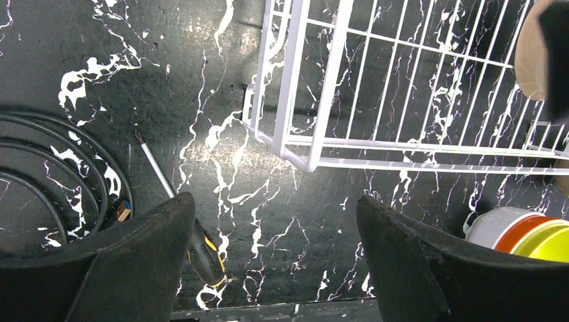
Which way is the yellow-and-black screwdriver at pixel column 204, row 257, left or right of the gripper jaws? Reply in plain English. Should be left.
How much more forward travel do the fingers need to be level with the yellow-and-black screwdriver at pixel column 204, row 257 in cm? Reply in plain English. Approx. 1.9 cm.
